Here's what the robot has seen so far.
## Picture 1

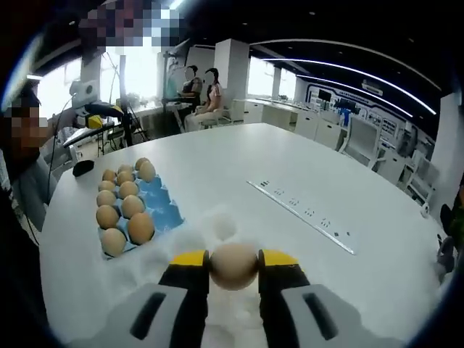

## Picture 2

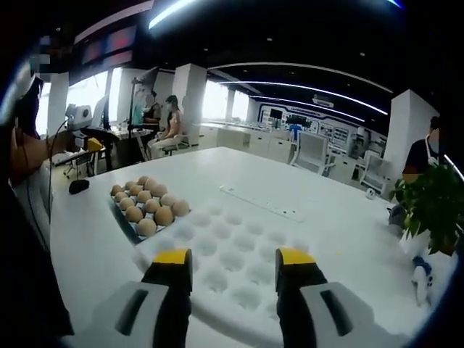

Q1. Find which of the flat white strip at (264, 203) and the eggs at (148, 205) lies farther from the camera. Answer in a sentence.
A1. For the flat white strip at (264, 203) versus the eggs at (148, 205), the deeper object is the flat white strip.

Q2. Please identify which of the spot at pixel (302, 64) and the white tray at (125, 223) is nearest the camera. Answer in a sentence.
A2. For the spot at pixel (302, 64) versus the white tray at (125, 223), closer to the camera is the white tray at (125, 223).

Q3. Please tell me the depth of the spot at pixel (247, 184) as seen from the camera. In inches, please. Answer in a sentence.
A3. The spot at pixel (247, 184) appears at a camera distance of 23.1 in.

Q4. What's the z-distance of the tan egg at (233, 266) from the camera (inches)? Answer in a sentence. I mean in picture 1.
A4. The tan egg at (233, 266) is at a depth of 3.6 in.

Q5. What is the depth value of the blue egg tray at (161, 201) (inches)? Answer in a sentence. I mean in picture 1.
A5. The camera's distance to the blue egg tray at (161, 201) comes out to 9.5 in.

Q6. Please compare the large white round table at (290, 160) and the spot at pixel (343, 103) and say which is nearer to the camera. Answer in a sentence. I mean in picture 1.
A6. Of the large white round table at (290, 160) and the spot at pixel (343, 103), the camera is closer to the large white round table at (290, 160).

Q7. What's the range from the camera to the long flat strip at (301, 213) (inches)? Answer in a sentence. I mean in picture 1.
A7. The long flat strip at (301, 213) appears at a camera distance of 10.9 in.

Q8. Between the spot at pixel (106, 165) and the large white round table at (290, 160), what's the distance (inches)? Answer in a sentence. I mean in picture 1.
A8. A string stretched from the spot at pixel (106, 165) to the large white round table at (290, 160) would measure 24.7 in.

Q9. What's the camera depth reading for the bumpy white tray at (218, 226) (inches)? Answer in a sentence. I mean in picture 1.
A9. The depth of the bumpy white tray at (218, 226) is 8.0 in.

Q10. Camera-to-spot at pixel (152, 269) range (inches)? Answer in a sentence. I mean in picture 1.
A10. The spot at pixel (152, 269) has a depth from the camera of 5.3 in.

